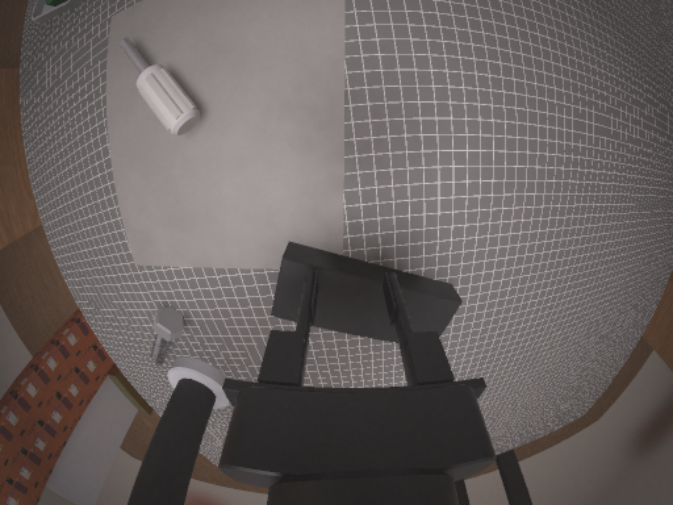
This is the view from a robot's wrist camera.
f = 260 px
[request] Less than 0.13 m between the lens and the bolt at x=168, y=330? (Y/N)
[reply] N
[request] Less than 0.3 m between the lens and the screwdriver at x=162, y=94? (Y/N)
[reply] Y
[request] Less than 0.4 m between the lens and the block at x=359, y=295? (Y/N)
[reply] Y
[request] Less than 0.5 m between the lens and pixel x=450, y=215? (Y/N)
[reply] Y
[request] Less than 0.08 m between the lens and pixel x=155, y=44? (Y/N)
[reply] N
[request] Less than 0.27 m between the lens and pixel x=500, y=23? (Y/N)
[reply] Y
